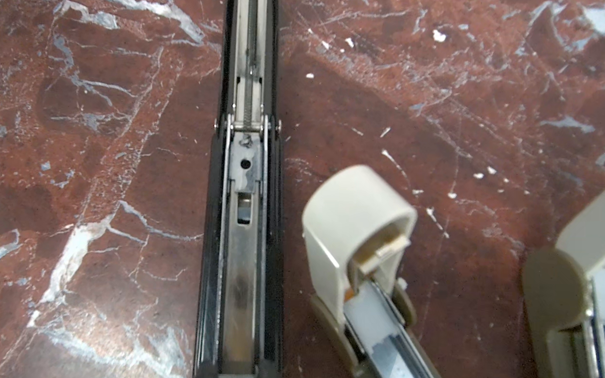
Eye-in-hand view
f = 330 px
**Need depth of point column 33, row 66 from the camera. I need it in metres. Roughly is fine.**
0.14

**Estimate the distance from the camera to point column 174, row 167. I need it in metres. Roughly is fine.**
0.14

**Point column 590, row 129 — depth? I need it in metres. Roughly is fine.**
0.18

**depth from camera for point column 53, row 177
I need it in metres. Roughly is fine.**
0.13

